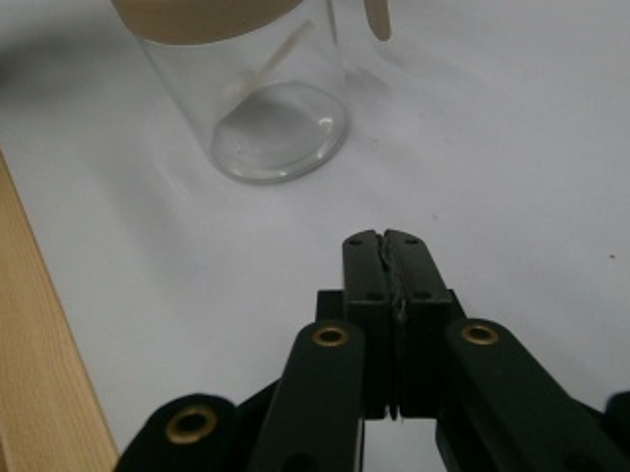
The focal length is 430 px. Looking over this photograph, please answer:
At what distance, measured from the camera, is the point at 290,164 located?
0.683 ft

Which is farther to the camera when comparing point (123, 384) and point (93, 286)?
point (93, 286)

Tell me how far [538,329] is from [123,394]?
0.15 metres

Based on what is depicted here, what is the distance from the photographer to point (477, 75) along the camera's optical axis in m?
0.22

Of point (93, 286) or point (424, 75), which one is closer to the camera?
point (93, 286)

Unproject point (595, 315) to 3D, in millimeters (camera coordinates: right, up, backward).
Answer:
(99, -28, -144)

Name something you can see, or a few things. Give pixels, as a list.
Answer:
- glass jar (262, 97)

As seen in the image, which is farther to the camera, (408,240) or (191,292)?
(191,292)

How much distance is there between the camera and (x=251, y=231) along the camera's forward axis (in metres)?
0.19

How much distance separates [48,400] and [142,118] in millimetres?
156

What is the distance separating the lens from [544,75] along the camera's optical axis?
212 mm

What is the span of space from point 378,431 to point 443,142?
0.13 m

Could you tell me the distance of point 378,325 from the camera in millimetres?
76

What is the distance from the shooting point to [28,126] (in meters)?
0.27

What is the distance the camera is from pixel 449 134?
20.3cm

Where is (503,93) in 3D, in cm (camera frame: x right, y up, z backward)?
(9.6, 7.3, -21.1)

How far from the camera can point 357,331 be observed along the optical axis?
0.07 meters

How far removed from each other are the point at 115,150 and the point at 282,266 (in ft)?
0.43
